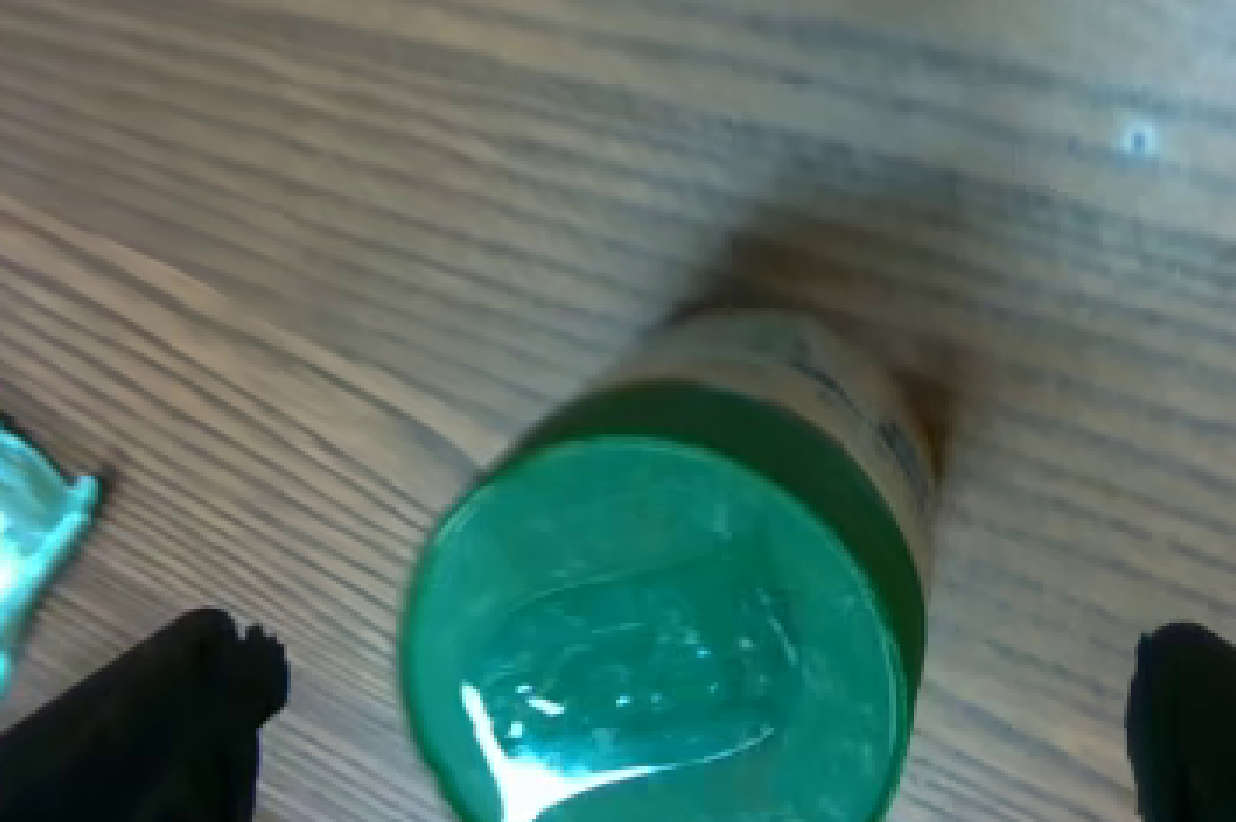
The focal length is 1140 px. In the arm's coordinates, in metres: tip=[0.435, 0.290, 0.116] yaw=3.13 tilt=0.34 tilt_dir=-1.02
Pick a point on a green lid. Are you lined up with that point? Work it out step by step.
Green lid: pixel (667, 620)
Going straight down, the gripper lands at: (784, 510)
Gap right in the picture ≈ -0.014 m
Gap up in the picture ≈ -0.014 m
Picture right, in the arm's axes = (cos(yaw), sin(yaw)) = (cos(3.13), sin(3.13)) = (-1.000, 0.012)
Picture up, in the arm's axes = (-sin(yaw), cos(yaw)) = (-0.012, -1.000)
Move = gap right × picture right + gap up × picture up = -0.014 × (-1.000, 0.012) + (-0.014) × (-0.012, -1.000) = (0.014, 0.014) m
Goal = tip + move = (0.435, 0.290) + (0.014, 0.014) = (0.449, 0.304) m
Distance to move = √(0.014² + 0.014²) = 0.01980 m
Lined up (within 0.02 m)? 0.01980 < 0.02, so yes
